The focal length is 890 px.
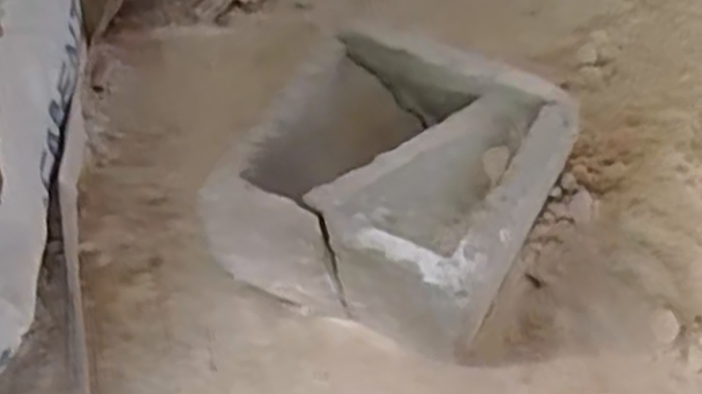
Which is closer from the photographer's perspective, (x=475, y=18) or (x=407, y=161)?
(x=407, y=161)

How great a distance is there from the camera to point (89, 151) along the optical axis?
734 mm

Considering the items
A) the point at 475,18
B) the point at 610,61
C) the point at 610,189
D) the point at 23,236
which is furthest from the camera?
the point at 475,18

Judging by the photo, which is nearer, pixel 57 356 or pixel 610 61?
pixel 57 356

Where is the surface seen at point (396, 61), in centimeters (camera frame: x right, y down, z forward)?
(3.4, -10.3, 68.1)

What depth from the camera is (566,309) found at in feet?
2.079

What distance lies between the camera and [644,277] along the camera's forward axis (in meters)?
0.640

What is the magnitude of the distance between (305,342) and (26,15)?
0.337 m

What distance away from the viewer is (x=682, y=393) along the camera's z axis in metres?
0.597

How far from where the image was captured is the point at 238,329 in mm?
636

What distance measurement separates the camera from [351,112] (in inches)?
26.08

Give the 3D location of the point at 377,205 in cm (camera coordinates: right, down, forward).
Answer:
(1.7, 0.6, 59.1)

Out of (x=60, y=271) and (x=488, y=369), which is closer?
(x=488, y=369)

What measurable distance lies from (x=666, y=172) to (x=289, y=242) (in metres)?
0.287

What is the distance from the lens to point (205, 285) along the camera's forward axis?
26.34 inches

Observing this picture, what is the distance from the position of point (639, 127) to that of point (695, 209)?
0.317 ft

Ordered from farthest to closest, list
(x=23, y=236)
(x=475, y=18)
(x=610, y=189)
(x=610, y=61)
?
(x=475, y=18)
(x=610, y=61)
(x=610, y=189)
(x=23, y=236)

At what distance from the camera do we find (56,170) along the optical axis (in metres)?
0.687

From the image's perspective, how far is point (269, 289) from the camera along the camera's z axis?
2.150 feet

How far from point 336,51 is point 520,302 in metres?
0.232

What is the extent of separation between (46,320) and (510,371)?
1.089ft

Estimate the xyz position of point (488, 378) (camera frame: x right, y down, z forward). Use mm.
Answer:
(94, 124, 610)

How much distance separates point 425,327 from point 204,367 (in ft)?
0.523
